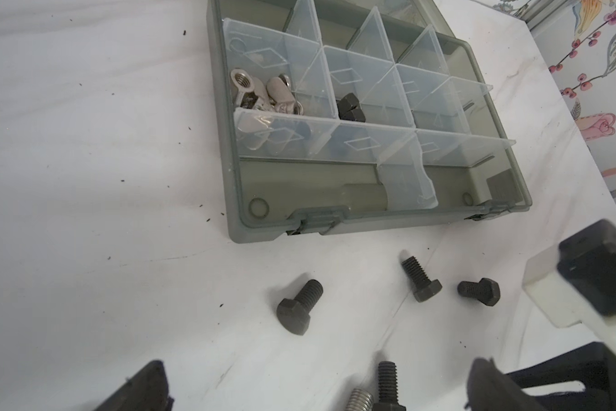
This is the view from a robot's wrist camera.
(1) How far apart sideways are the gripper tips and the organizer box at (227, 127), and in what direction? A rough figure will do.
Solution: left 0.05 m
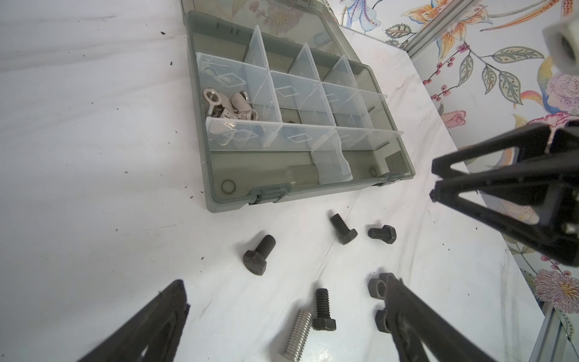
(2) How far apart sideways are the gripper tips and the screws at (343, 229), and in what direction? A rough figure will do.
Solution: right 0.07 m
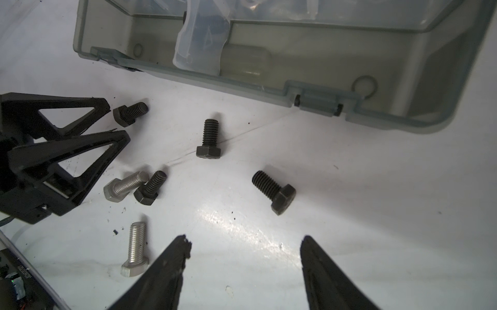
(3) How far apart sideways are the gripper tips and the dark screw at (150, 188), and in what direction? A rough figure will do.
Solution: left 0.10 m
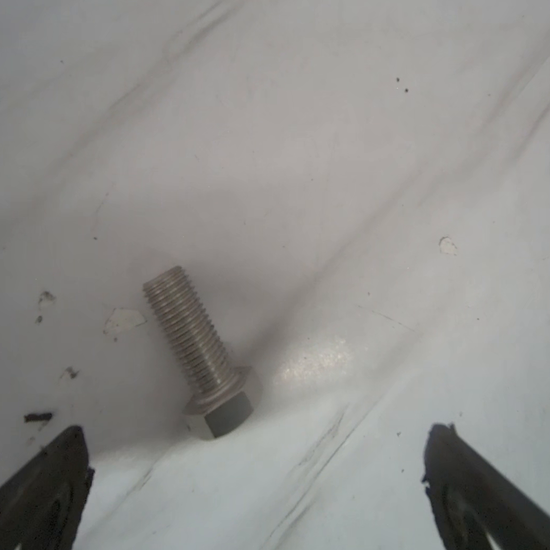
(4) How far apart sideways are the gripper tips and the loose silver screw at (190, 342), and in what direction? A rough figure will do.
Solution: left 0.02 m
